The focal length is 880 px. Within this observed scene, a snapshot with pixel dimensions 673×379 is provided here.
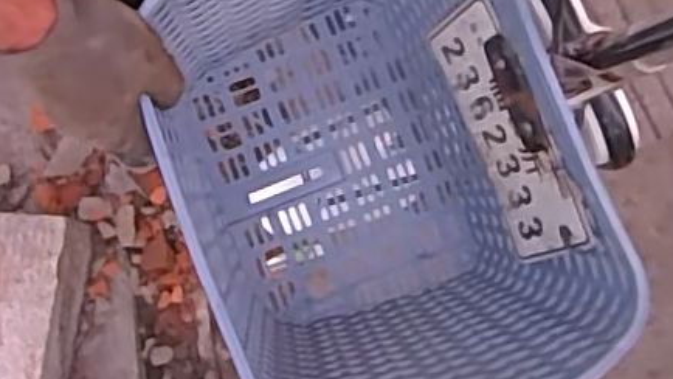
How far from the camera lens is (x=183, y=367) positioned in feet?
4.05

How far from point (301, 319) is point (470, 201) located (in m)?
0.17

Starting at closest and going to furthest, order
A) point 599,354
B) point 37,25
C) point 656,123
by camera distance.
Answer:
point 37,25 < point 599,354 < point 656,123

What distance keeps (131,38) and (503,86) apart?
255 millimetres

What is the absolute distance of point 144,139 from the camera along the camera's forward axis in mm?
540

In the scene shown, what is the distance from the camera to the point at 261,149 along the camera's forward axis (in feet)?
2.45

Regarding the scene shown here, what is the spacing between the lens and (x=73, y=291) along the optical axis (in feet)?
3.94

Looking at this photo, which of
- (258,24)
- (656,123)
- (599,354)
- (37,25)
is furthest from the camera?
(656,123)

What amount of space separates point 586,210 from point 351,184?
0.764ft

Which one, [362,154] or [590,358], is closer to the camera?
[590,358]

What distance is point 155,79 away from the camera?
0.52 metres

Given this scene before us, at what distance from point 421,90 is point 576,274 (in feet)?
0.71

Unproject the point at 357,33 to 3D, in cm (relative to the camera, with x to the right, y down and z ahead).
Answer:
(1.8, -13.6, 76.1)

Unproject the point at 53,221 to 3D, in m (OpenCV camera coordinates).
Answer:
(-0.355, 0.040, 1.089)

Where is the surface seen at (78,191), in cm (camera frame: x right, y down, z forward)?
(-36.6, 0.3, 122.9)

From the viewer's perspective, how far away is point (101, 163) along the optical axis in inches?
48.73

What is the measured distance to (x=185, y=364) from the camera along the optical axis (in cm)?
123.3

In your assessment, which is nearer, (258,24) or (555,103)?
(555,103)

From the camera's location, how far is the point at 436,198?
2.508 ft

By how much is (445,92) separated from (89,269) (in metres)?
0.66

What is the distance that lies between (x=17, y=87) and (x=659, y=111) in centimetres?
87.5

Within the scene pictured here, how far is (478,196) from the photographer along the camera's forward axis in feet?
2.48

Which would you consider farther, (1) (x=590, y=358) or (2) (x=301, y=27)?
(2) (x=301, y=27)
